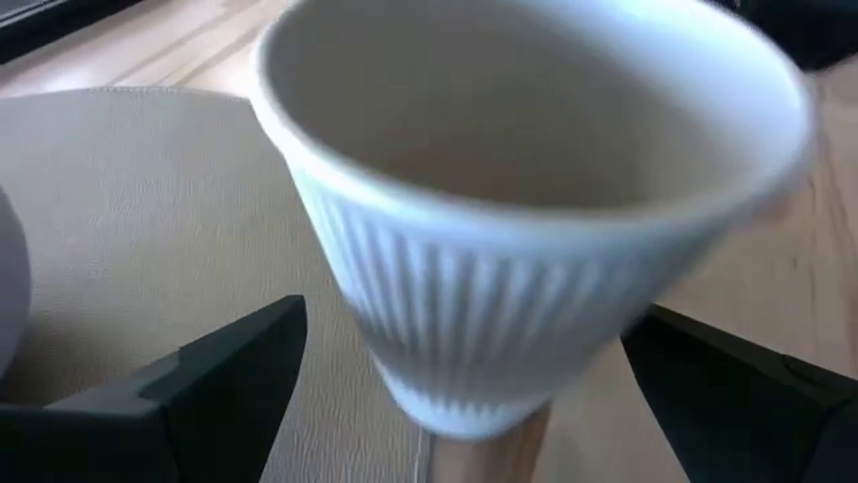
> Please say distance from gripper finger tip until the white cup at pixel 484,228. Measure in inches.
Approximately 2.4 inches.
